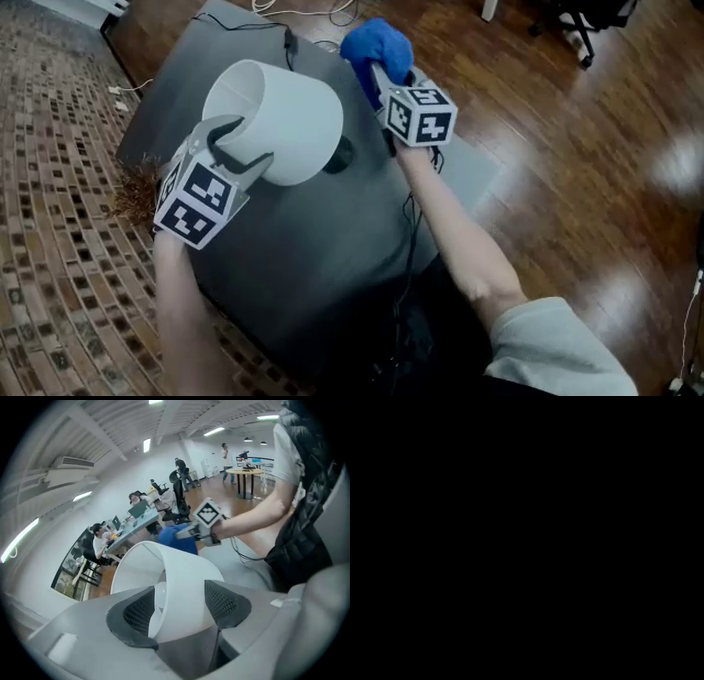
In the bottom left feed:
Q: Give me the range from the camera to pixel column 137, row 488. [cm]
A: about 350 centimeters
Q: Need depth of pixel column 108, row 550 from the camera. [cm]
A: about 116 centimeters
Q: Give me the range from the camera to pixel column 134, row 480. [cm]
A: about 323 centimeters
Q: Distance of pixel column 105, row 493 from the lens in cm?
A: about 301 centimeters
